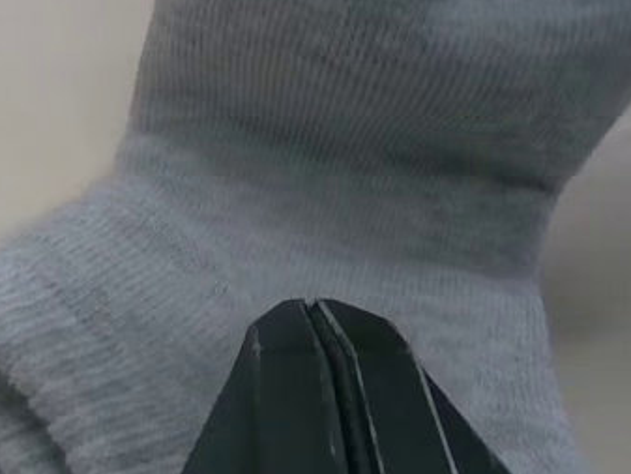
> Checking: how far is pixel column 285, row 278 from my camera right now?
It's roughly 11.5 cm from the lens.
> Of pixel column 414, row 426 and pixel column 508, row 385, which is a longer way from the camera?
The farther one is pixel column 508, row 385.
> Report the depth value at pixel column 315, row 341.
7.6 cm from the camera.
